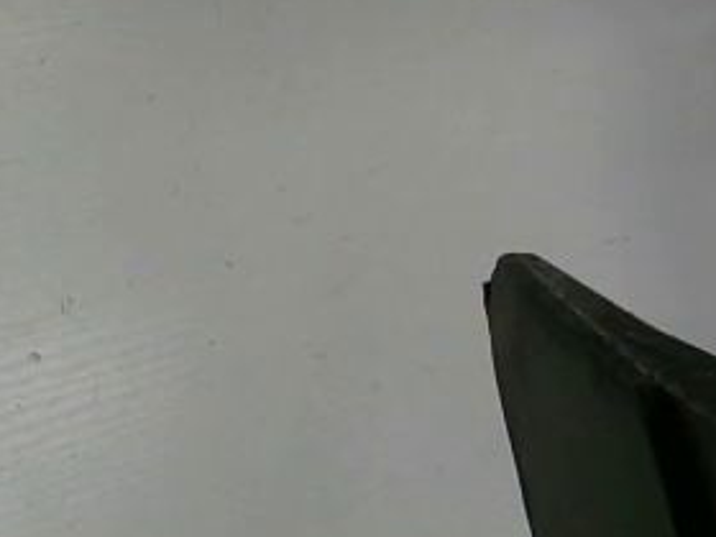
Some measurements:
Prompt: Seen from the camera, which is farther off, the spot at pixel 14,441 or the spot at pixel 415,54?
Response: The spot at pixel 415,54.

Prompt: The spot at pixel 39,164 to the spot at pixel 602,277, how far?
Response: 30.7 centimeters.

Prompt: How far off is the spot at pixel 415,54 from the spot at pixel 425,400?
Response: 14.7 centimeters.

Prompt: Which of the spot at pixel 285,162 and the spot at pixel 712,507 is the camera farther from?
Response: The spot at pixel 285,162.

